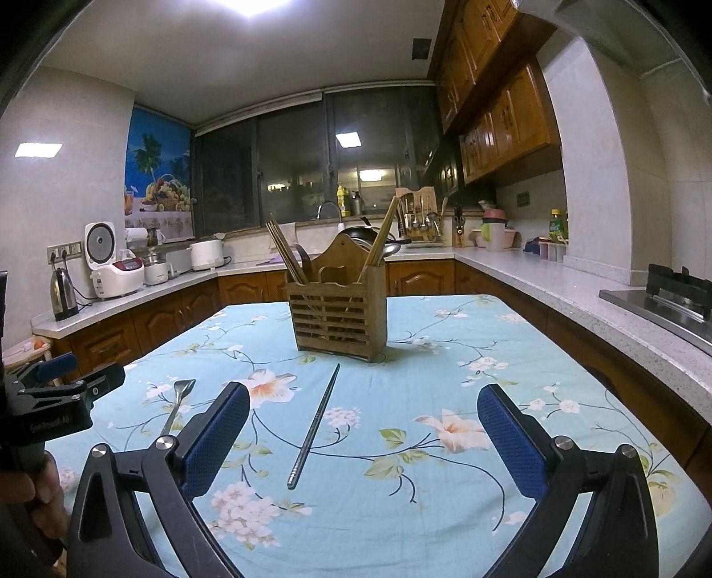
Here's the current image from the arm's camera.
how much farther the point at x=302, y=381 is than the point at x=538, y=388: 9 centimetres.
the point at x=302, y=381 to the point at x=371, y=215 straight line: 170 centimetres.
Euclidean the point at x=501, y=137–the point at x=454, y=162: 87 centimetres.
camera depth of the point at x=371, y=215: 188 centimetres.
true distance the point at x=527, y=319 to the point at x=367, y=348: 45 centimetres.
nearer of the point at x=454, y=162 and the point at x=367, y=348: The point at x=367, y=348.
